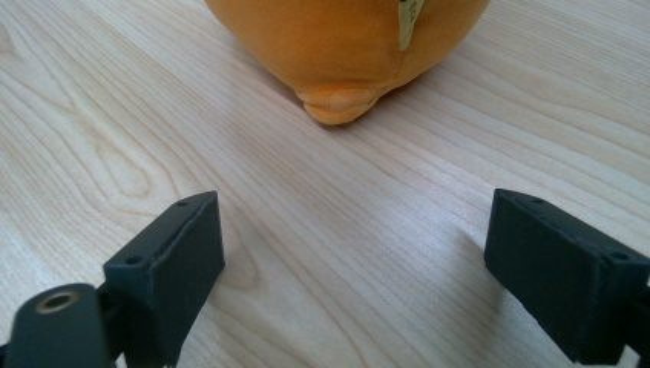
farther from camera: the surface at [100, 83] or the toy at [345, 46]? The surface at [100, 83].
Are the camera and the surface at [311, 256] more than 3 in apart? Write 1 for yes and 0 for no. 1
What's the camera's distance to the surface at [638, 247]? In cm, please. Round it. About 10 cm.
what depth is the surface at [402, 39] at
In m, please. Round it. About 0.09 m.
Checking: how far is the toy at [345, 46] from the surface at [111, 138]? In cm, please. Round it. About 9 cm.
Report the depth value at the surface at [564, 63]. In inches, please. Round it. About 6 in.
